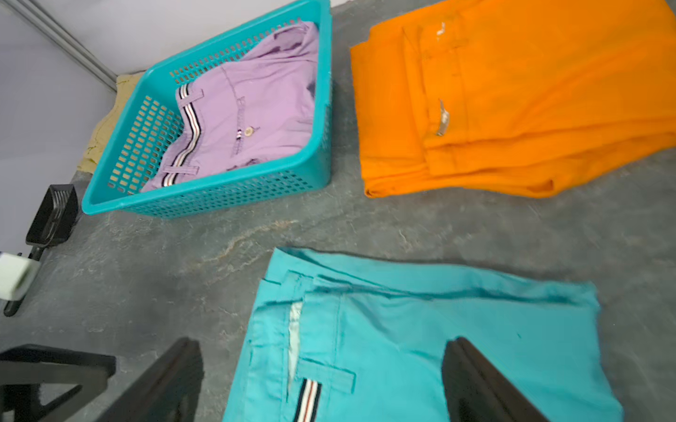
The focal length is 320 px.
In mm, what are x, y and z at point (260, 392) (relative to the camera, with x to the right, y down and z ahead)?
(-72, 154, 299)

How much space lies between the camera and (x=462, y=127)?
329mm

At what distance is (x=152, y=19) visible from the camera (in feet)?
2.066

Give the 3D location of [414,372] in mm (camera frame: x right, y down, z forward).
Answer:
(59, 118, 268)

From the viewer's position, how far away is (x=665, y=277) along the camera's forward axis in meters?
0.258

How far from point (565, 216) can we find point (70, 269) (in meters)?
0.679

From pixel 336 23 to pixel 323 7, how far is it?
17.1 centimetres

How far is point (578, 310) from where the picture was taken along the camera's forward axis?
23.7cm

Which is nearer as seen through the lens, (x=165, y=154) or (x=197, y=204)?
(x=197, y=204)

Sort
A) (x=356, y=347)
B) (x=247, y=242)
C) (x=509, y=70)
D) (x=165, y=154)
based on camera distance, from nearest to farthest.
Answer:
(x=356, y=347)
(x=509, y=70)
(x=247, y=242)
(x=165, y=154)

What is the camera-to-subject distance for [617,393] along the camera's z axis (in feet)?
0.789

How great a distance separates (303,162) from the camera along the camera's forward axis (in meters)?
0.291

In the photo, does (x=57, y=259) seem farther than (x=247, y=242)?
Yes

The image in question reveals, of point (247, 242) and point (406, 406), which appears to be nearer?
point (406, 406)

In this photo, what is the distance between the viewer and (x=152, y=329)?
0.394 metres

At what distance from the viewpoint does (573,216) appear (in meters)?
0.293

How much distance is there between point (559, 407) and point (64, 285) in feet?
2.094

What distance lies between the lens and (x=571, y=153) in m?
0.290

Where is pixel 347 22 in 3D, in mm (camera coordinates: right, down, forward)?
(16, -303, 524)

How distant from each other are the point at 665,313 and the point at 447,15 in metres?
0.356

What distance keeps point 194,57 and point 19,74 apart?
486 millimetres

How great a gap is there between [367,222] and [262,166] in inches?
5.07

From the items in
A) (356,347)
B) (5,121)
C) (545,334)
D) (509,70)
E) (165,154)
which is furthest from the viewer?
(5,121)
